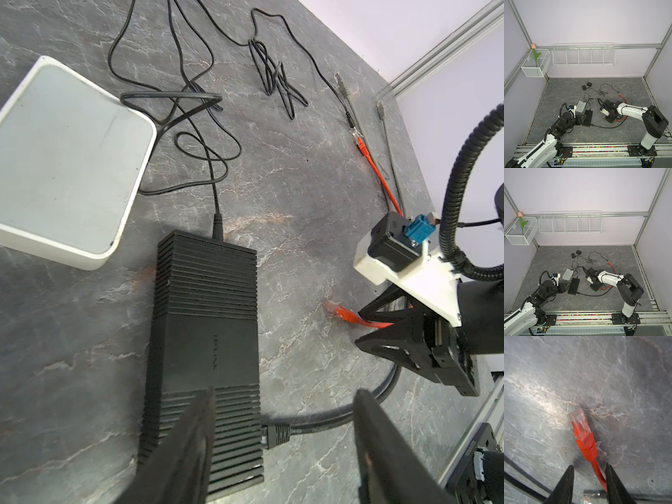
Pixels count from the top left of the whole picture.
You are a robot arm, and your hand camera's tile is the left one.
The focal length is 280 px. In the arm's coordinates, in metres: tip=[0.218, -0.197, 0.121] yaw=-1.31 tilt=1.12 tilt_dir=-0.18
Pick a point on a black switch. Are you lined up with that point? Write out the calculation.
Black switch: pixel (205, 314)
Where the gripper would land if lowered straight down: (169, 411)
Error right in the picture ≈ 0.014 m
Error up in the picture ≈ 0.050 m
Picture right, in the arm's axes = (cos(yaw), sin(yaw)) = (cos(-1.31), sin(-1.31)) = (0.258, -0.966)
Picture up, in the arm's axes = (-sin(yaw), cos(yaw)) = (0.966, 0.258)
Move = error right · picture right + error up · picture up = 0.014 · (0.258, -0.966) + 0.050 · (0.966, 0.258) = (0.052, -0.001) m
Goal = tip + move = (0.218, -0.197) + (0.052, -0.001) = (0.270, -0.198) m
Length of the move = √(0.052² + (-0.001)²) = 0.052 m
Lined up (within 0.02 m)? 0.052 ≥ 0.02, so no
